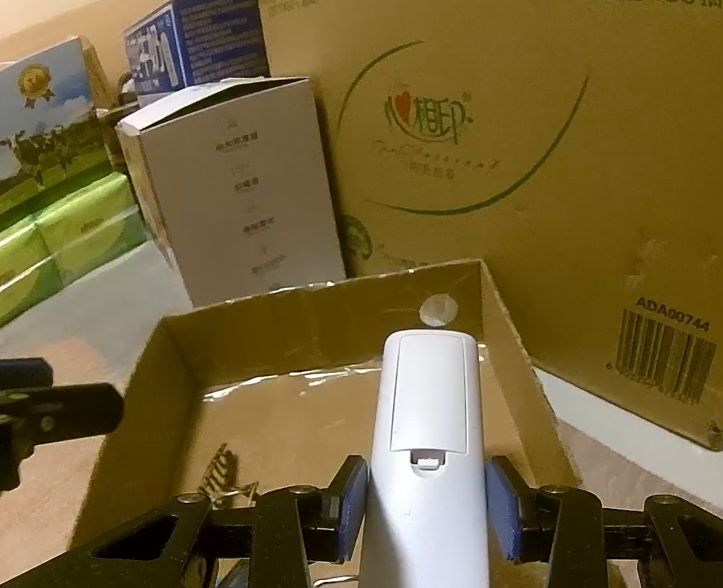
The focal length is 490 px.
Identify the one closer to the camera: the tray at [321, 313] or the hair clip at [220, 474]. the hair clip
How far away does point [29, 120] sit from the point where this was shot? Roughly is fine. ~508 millimetres
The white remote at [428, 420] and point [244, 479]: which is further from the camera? point [244, 479]
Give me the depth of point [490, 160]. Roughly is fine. ~259 millimetres
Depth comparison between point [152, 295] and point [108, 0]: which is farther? point [108, 0]
